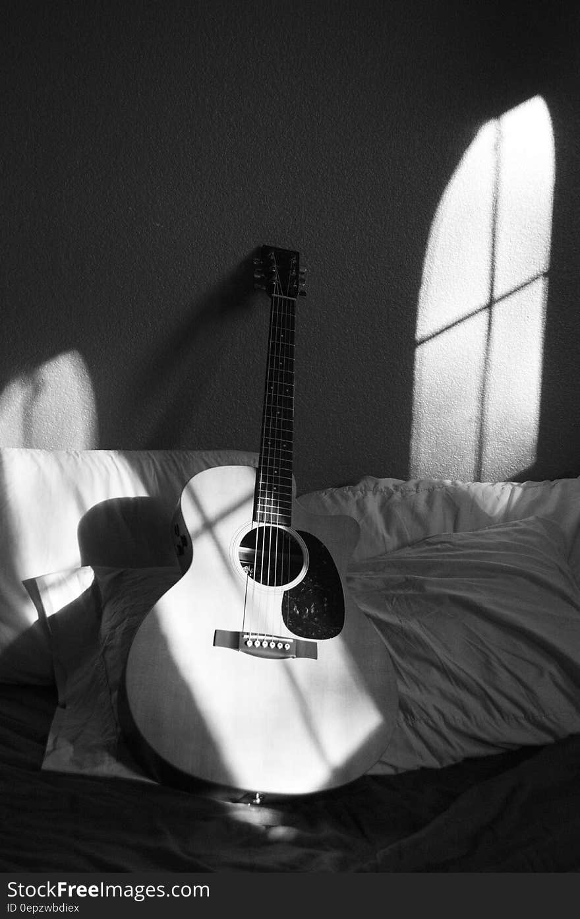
the acoustic guitar width across	0.40 m
length estimate for the guitar bridge	0.18 m
the guitar bridge distance from lens	1.82 m
larger camera distance the acoustic guitar or the guitar neck	the guitar neck
